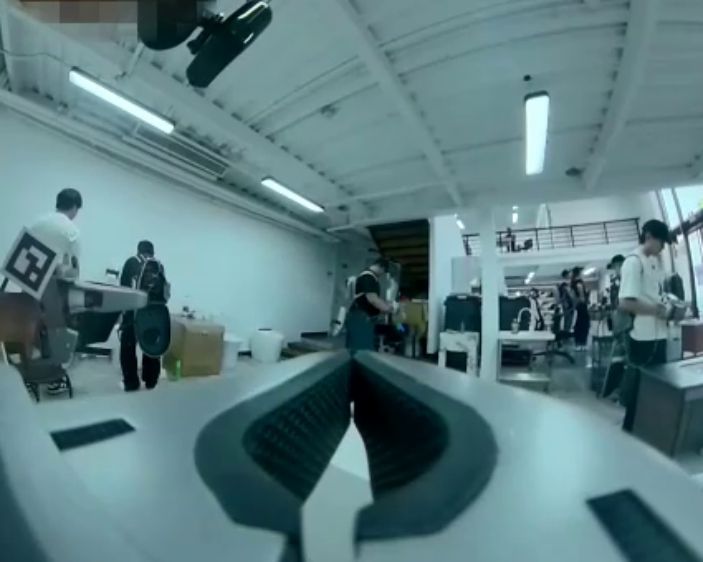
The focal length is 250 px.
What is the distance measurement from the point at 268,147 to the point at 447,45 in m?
2.23

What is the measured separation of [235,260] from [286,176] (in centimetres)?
177.1

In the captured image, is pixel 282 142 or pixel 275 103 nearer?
pixel 275 103

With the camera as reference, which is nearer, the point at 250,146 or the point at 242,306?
the point at 250,146

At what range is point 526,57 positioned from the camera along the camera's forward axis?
3.808 ft

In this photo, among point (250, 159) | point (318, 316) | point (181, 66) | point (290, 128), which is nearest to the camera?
point (181, 66)

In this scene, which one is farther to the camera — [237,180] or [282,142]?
[237,180]

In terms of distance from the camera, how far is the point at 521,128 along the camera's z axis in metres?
1.96

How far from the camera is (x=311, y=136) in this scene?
100.08 inches

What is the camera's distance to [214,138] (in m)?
2.59

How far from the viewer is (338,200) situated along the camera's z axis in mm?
3886

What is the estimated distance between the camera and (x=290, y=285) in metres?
5.17

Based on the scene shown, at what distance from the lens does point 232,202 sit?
3669 mm

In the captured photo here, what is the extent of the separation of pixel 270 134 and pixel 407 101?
5.528 ft

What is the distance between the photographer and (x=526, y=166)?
2.10 m

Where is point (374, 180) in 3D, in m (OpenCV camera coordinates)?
(0.350, -1.493, 3.520)

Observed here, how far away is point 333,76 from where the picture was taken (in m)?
1.66

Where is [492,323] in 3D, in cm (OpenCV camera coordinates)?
(196.1, 65.1, 329.0)

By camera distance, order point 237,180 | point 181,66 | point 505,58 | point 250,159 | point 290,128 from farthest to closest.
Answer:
point 237,180
point 250,159
point 290,128
point 181,66
point 505,58

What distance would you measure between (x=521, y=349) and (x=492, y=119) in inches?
122.29

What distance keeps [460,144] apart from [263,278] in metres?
3.98

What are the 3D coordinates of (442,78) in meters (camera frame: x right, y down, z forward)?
(0.764, -1.640, 1.555)

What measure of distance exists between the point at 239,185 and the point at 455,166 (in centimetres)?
352.0
